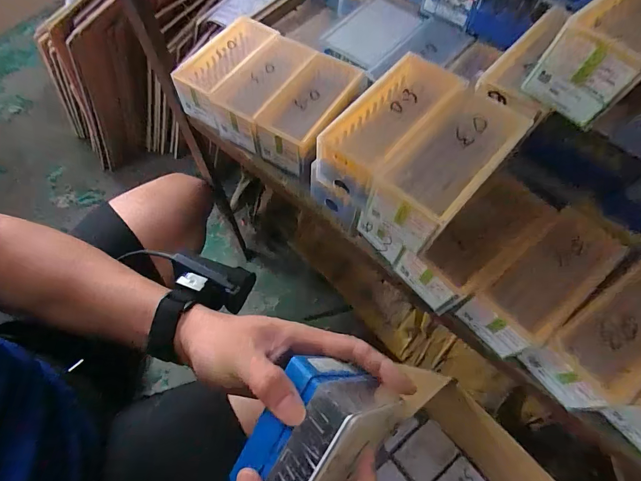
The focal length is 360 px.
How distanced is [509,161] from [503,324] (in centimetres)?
14.7

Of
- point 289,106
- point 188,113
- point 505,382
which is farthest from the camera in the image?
point 505,382

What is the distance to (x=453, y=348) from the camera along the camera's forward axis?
2.001 ft

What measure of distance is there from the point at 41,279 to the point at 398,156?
1.031 feet

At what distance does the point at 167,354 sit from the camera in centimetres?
28.9

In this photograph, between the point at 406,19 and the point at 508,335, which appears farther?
the point at 406,19

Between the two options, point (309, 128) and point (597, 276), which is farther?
point (309, 128)

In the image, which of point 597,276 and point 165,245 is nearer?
point 597,276

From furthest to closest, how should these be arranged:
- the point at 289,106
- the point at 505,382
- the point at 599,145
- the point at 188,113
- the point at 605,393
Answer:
the point at 505,382 → the point at 188,113 → the point at 289,106 → the point at 599,145 → the point at 605,393

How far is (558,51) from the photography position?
10.51 inches

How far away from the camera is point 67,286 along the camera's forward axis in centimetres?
28.9

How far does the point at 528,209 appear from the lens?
1.082 ft

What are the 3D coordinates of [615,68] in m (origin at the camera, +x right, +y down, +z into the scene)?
(0.186, -0.109, 0.251)

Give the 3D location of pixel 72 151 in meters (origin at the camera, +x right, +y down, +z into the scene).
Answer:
(-0.807, -0.288, 1.097)

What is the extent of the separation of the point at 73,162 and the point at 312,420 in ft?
3.912

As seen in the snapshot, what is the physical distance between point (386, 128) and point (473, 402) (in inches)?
15.78

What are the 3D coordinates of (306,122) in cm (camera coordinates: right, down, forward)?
(-1.5, -11.7, 36.0)

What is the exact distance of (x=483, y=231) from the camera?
32.4 centimetres

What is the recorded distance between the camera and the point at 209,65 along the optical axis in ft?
1.363

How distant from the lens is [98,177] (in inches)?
39.40

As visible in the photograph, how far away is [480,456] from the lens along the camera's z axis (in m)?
0.620

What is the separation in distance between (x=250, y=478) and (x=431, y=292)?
201 mm

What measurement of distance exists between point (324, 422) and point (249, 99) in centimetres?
31.2
